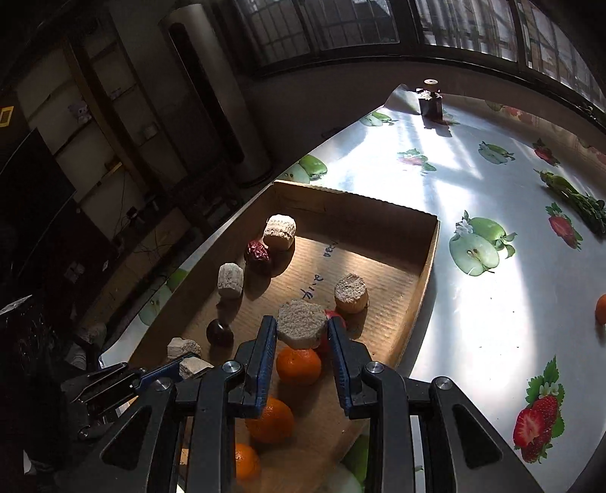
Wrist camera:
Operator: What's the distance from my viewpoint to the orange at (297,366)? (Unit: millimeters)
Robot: 150 mm
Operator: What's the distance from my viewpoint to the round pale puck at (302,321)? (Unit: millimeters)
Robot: 117 mm
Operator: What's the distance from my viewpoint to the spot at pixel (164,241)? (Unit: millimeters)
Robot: 1460 mm
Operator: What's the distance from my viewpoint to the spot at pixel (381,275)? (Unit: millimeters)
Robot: 204 mm
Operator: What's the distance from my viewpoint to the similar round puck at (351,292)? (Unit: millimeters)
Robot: 180 mm
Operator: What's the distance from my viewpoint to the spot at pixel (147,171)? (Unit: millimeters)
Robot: 1439 mm
